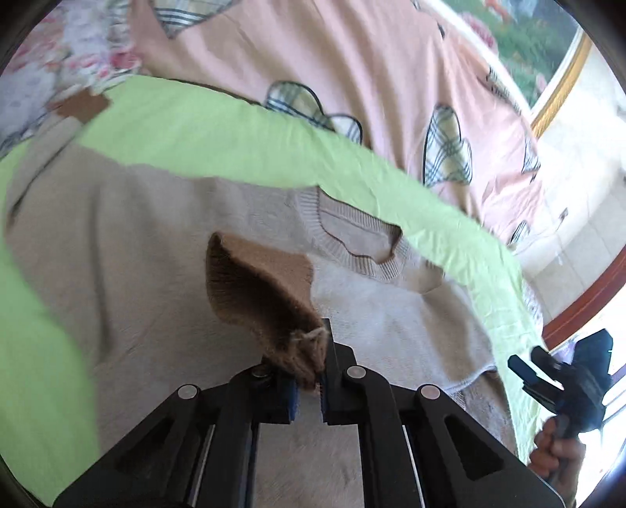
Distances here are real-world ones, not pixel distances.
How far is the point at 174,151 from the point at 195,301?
19.6cm

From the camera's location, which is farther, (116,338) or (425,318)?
(425,318)

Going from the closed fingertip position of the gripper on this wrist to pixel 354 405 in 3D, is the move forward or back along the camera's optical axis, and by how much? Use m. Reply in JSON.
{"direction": "back", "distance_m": 0.064}

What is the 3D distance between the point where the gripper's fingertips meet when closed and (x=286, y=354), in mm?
51

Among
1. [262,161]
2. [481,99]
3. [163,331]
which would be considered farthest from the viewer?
[481,99]

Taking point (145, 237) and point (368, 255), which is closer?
point (145, 237)

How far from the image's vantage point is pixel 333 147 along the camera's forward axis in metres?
0.42

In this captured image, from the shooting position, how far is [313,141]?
0.41 meters

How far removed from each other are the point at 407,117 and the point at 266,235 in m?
0.42

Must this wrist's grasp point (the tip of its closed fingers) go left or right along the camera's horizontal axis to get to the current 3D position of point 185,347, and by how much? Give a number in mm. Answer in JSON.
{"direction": "left", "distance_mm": 87}

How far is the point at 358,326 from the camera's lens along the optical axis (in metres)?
0.25

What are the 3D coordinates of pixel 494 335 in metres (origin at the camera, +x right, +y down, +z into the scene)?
(0.418, 0.163, 0.408)

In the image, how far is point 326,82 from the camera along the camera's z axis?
360mm

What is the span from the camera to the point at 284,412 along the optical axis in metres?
0.07

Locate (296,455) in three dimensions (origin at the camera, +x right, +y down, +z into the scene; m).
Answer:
(-0.009, 0.144, 0.139)

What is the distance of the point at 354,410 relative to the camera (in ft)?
0.21

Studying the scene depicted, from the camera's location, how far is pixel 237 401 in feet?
0.21

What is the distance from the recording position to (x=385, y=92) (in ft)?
1.24

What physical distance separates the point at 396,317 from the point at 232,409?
0.864 ft

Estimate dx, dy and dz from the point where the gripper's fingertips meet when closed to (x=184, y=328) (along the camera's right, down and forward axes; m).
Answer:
(-0.091, 0.013, 0.025)

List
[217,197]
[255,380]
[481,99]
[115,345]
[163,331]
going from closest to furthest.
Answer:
[255,380]
[115,345]
[163,331]
[217,197]
[481,99]

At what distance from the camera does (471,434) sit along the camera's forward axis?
44mm

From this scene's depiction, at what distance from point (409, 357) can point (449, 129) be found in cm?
51.5

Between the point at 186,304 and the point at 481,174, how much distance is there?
0.77 meters

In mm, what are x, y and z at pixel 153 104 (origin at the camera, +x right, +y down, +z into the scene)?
(-241, -246, 254)

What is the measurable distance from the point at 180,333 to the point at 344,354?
0.405 ft

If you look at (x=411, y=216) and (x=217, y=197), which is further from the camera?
(x=411, y=216)
